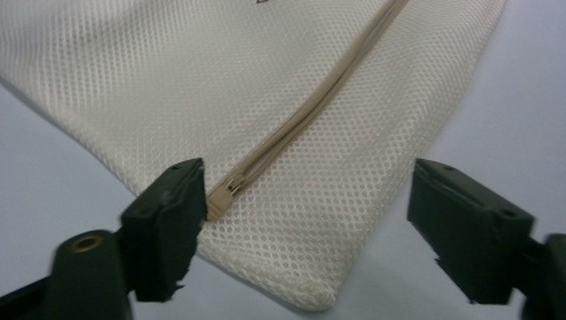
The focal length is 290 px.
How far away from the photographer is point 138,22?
0.21 metres

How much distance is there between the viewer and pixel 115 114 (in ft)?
0.60

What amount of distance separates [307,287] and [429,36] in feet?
0.60

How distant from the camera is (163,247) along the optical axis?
2.74 inches

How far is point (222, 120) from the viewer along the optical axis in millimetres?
176

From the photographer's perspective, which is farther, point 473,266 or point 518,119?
point 518,119

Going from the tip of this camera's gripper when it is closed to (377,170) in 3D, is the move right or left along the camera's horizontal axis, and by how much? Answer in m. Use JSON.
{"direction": "right", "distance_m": 0.041}

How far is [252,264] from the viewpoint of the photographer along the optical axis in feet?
0.44

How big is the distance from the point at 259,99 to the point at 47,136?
13.8cm

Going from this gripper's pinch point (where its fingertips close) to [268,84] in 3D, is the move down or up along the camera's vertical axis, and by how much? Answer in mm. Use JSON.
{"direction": "up", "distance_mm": 56}

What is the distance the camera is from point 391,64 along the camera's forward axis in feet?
0.63

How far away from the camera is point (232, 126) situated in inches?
6.83

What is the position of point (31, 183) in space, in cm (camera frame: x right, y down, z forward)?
(-14.6, 1.4, 16.7)

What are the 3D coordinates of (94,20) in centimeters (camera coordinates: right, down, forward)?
(-13.4, -9.9, 20.4)

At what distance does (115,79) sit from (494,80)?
25.9cm

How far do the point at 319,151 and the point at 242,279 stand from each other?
78 mm

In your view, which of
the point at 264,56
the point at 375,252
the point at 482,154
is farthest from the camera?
the point at 264,56

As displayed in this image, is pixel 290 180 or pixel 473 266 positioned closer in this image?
pixel 473 266

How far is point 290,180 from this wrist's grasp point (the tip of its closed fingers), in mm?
43

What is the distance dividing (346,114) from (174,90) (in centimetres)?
11.3

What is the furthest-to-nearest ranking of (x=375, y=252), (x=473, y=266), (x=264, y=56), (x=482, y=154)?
1. (x=264, y=56)
2. (x=482, y=154)
3. (x=375, y=252)
4. (x=473, y=266)

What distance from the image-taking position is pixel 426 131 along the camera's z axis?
0.17 meters

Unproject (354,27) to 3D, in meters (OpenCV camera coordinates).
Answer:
(0.053, -0.097, 0.213)

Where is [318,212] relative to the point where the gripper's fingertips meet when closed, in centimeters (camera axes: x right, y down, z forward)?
(0.9, 2.0, 3.3)

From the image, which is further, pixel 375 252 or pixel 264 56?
pixel 264 56

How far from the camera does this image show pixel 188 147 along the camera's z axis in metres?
0.17
